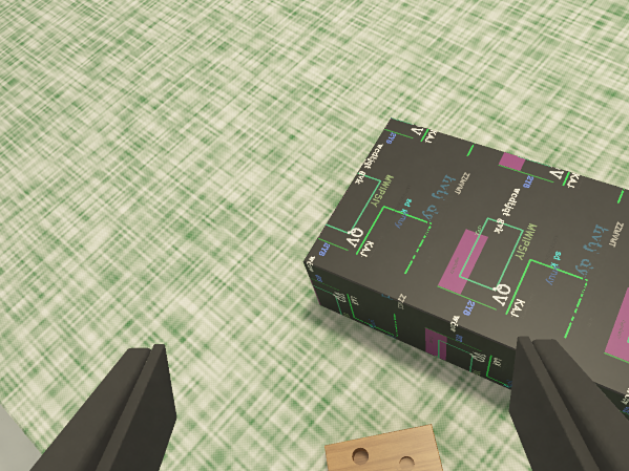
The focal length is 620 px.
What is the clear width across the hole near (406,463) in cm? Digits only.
0.9

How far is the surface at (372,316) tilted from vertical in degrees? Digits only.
0

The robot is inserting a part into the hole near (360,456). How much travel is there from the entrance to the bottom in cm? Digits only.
0.9

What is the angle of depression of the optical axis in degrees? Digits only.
57

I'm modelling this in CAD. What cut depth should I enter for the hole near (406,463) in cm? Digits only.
0.4

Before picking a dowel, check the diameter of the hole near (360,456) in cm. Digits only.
1.0

